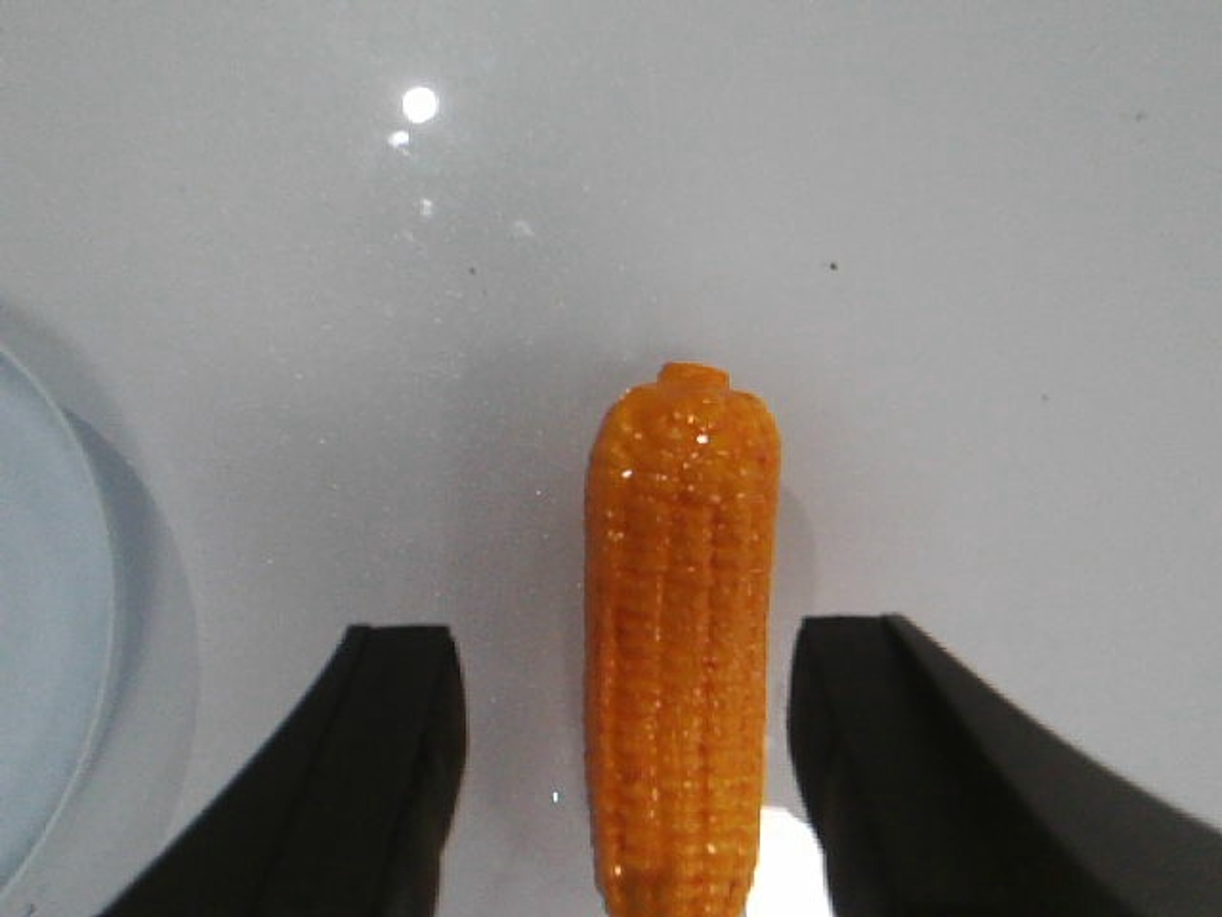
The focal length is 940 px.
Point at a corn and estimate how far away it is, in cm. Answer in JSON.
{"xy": [684, 459], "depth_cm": 20.5}
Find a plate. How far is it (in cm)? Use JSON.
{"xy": [58, 568], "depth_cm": 25.2}
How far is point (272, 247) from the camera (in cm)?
26.5
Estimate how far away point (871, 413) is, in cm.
24.8
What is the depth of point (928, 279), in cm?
25.3
